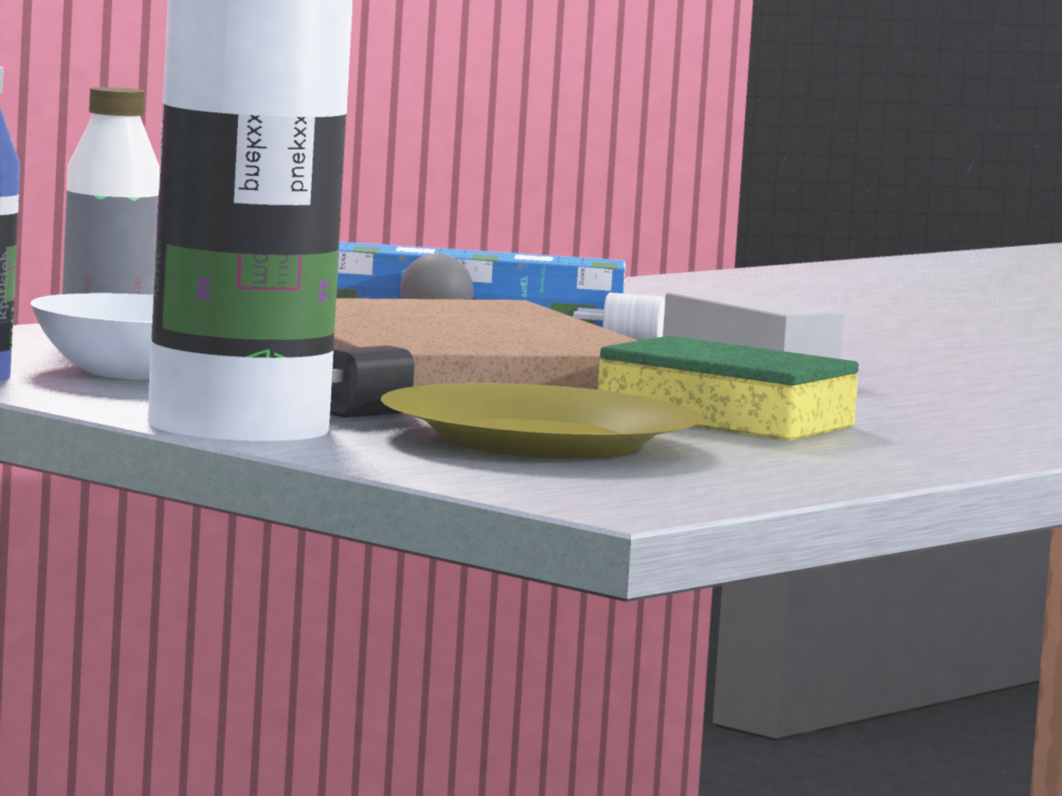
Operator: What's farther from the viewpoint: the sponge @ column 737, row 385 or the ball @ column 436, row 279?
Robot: The ball
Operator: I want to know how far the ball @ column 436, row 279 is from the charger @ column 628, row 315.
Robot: 0.11m
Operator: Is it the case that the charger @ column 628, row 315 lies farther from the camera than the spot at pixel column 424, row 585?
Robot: No
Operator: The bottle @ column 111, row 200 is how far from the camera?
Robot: 2.26m
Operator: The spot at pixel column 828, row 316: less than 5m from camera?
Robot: Yes
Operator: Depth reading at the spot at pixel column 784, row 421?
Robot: 2.09m
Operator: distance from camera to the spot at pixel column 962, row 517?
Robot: 1.99m
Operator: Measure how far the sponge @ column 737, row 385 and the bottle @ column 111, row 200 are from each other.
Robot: 0.38m
